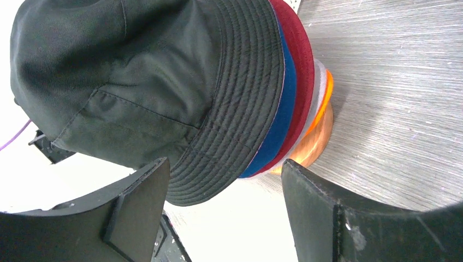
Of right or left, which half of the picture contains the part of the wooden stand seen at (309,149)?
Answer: right
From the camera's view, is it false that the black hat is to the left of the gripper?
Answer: no
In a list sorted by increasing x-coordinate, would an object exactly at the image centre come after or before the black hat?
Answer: after
